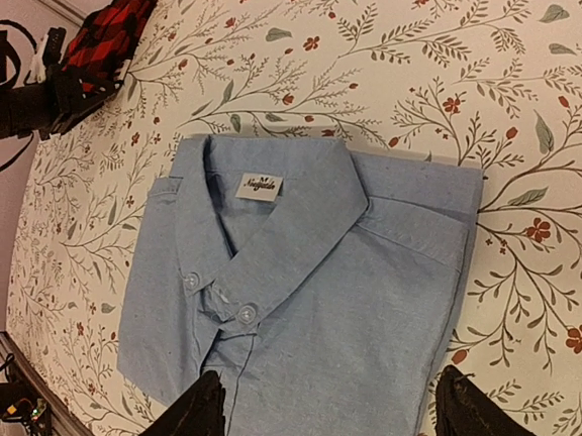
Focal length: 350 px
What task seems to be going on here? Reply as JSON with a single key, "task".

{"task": "folding laundry"}

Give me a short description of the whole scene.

A light blue collared garment lies partly folded on a pale cloth printed with leafy branches and small reddish flowers. Some red and black checked fabric is at the top left, and dark gripper parts show at the left and bottom edges.

Say whether the folded light blue collared shirt at (x=303, y=304) is left of the gripper. Yes or no?

Yes.

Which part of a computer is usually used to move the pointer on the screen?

A mouse or touchpad

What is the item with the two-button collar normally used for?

Wearing on the upper body

The folded light blue collared shirt at (x=303, y=304): how far in front of the fingers, along the direction the hand points, in mm? Roughly is fine. Tell me briefly.

The folded light blue collared shirt at (x=303, y=304): 104 millimeters.

